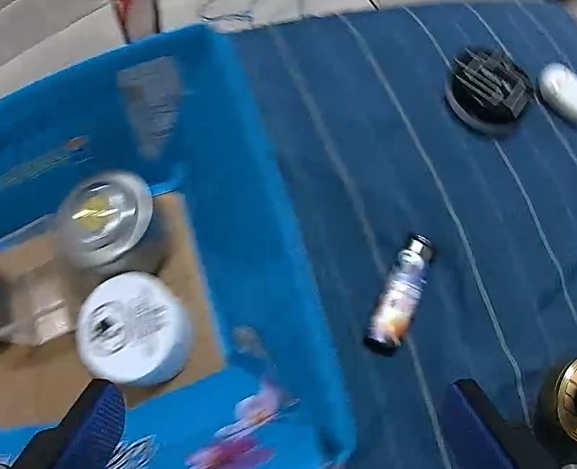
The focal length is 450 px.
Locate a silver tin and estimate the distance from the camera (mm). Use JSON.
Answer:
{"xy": [107, 226], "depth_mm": 257}

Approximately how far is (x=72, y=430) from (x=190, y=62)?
0.229 metres

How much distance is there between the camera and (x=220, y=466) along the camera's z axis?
17.8cm

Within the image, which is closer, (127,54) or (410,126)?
(127,54)

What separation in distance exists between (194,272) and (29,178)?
0.144 metres

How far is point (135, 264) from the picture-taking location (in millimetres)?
270

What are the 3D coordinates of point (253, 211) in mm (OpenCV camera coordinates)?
(-17, -11, 217)

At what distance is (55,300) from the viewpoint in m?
0.302

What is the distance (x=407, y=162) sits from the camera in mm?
326

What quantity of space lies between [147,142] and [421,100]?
0.719 ft

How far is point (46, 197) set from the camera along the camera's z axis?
0.303m

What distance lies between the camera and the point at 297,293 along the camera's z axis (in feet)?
0.607

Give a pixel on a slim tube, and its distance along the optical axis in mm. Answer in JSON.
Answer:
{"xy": [400, 294], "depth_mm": 285}

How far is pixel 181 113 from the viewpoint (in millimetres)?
282

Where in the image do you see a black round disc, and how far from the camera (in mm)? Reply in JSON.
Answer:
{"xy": [488, 89], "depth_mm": 318}

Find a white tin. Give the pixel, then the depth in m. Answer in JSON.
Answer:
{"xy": [134, 327], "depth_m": 0.250}

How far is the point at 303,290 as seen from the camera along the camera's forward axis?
0.602 ft

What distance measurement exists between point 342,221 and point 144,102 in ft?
0.520

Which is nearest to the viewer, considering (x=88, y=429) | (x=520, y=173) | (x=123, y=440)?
(x=88, y=429)

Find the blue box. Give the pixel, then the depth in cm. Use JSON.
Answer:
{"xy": [277, 230], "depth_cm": 19.5}

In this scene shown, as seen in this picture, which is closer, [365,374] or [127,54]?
[127,54]

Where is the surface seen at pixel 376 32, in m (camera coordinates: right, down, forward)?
(0.081, -0.187, 0.373)
